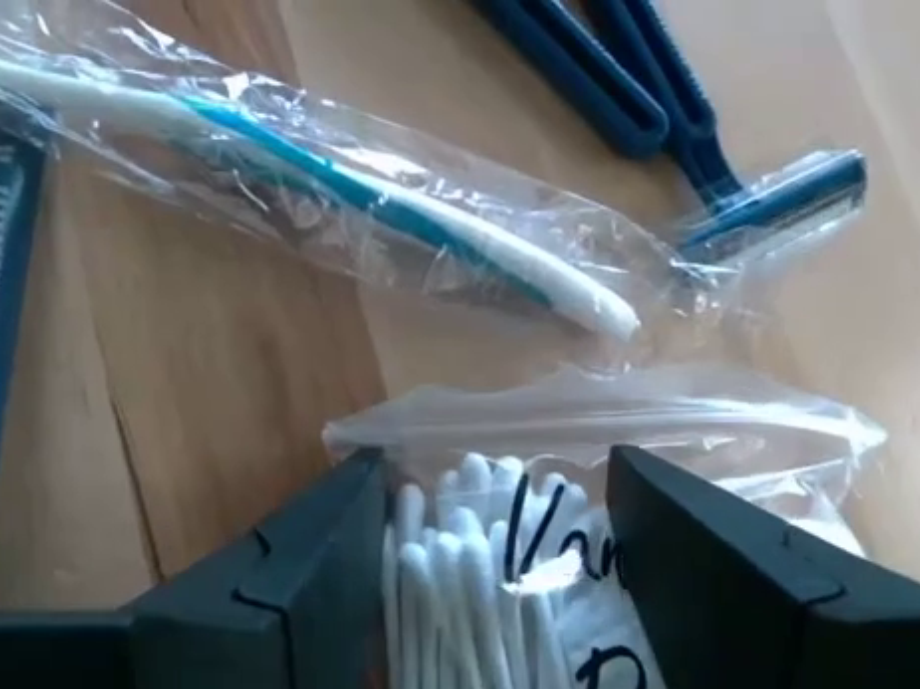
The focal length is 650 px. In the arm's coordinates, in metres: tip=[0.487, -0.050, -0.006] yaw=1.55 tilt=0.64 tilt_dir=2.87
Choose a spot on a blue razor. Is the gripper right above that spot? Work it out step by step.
Blue razor: at (783, 210)
Going straight down, the gripper lands at: (507, 466)
Gap right in the picture ≈ 0.055 m
Gap up in the picture ≈ 0.050 m
Picture right, in the arm's axes = (cos(yaw), sin(yaw)) = (cos(1.55), sin(1.55)) = (0.021, 1.000)
Picture up, in the arm's axes = (-sin(yaw), cos(yaw)) = (-1.000, 0.021)
Move = gap right × picture right + gap up × picture up = 0.055 × (0.021, 1.000) + 0.050 × (-1.000, 0.021) = (-0.049, 0.056) m
New position = tip + move = (0.487, -0.050) + (-0.049, 0.056) = (0.438, 0.006) m
Distance to move = √((-0.049)² + 0.056²) = 0.074 m
Lined up (within 0.02 m)? 0.074 ≥ 0.02, so no
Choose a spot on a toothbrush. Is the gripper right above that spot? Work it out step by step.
Toothbrush: at (168, 116)
Going straight down, the gripper lands at: (507, 466)
Gap right in the picture ≈ -0.058 m
Gap up in the picture ≈ 0.054 m
Picture right, in the arm's axes = (cos(yaw), sin(yaw)) = (cos(1.55), sin(1.55)) = (0.021, 1.000)
Picture up, in the arm's axes = (-sin(yaw), cos(yaw)) = (-1.000, 0.021)
Move = gap right × picture right + gap up × picture up = -0.058 × (0.021, 1.000) + 0.054 × (-1.000, 0.021) = (-0.055, -0.057) m
New position = tip + move = (0.487, -0.050) + (-0.055, -0.057) = (0.432, -0.107) m
Distance to move = √((-0.055)² + (-0.057)²) = 0.079 m
Lined up (within 0.02 m)? 0.079 ≥ 0.02, so no
